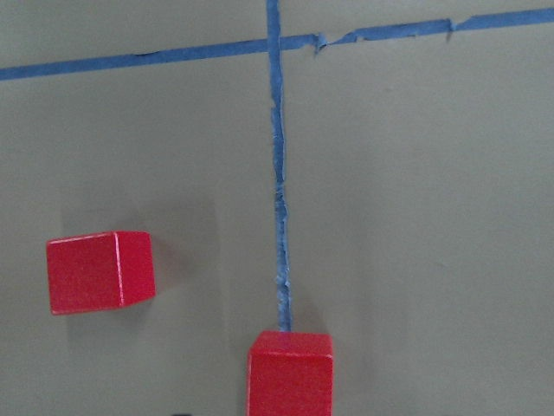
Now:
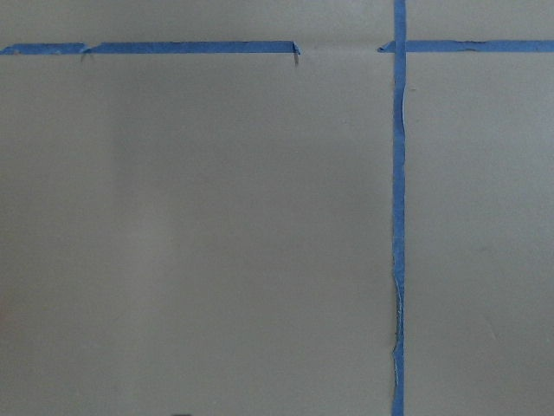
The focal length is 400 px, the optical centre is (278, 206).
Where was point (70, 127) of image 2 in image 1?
[437, 125]
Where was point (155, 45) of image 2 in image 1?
[538, 13]
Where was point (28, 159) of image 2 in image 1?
[385, 169]
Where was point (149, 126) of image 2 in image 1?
[542, 114]
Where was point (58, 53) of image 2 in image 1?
[410, 35]
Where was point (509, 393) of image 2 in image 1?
out of view
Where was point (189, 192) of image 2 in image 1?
out of view
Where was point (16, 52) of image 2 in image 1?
[356, 40]
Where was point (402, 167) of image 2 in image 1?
out of view
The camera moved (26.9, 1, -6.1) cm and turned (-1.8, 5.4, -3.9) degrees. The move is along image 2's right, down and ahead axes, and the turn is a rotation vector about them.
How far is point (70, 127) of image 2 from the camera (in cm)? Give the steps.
Same point in image 1: (437, 125)
Lens distortion: small
With the camera's turn undone = (437, 125) rotated by (1.8, -5.4, 3.9) degrees = (401, 124)
Disparity in x = 401 - 70 = 331 px
Pixels from centre = 401 - 278 = 123 px
Depth = (focal length * move right - pixels from centre * move ahead) / disparity = (400 * 26.9 - 123 * (-6.1)) / 331 = (10760 - (-750.3)) / 331 = 11510.3 / 331 = 34.8 cm
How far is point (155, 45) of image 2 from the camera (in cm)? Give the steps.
Same point in image 1: (538, 13)
Lens distortion: small
With the camera's turn undone = (538, 13) rotated by (1.8, -5.4, 3.9) degrees = (503, 25)
Disparity in x = 503 - 155 = 348 px
Pixels from centre = 503 - 278 = 225 px
Depth = (focal length * move right - pixels from centre * move ahead) / disparity = (400 * 26.9 - 225 * (-6.1)) / 348 = (10760 - (-1372.5)) / 348 = 12132.5 / 348 = 34.9 cm
